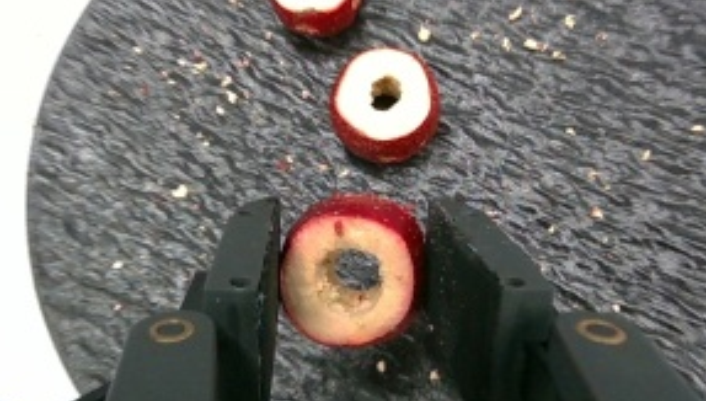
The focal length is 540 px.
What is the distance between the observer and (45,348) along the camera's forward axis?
175 mm

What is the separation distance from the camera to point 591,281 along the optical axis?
0.142m

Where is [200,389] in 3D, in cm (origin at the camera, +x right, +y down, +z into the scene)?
(-1.6, 2.0, 5.5)

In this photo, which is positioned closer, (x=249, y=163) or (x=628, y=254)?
(x=628, y=254)

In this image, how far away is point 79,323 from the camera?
0.154m

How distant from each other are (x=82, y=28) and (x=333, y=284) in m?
0.130

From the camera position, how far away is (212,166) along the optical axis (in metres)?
0.169

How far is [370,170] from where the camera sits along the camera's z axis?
0.532 feet

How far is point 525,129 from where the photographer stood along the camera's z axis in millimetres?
156

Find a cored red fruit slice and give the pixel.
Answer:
(350,269)

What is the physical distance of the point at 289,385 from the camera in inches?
5.86

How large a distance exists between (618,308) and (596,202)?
0.028 meters

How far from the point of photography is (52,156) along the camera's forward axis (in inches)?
6.51

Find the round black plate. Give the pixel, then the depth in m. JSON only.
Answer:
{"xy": [586, 146], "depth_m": 0.150}

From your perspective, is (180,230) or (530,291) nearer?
(530,291)

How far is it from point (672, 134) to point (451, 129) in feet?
0.183

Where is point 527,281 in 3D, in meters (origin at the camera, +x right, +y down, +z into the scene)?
(0.024, 0.011, 0.076)

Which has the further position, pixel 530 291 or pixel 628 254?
pixel 628 254
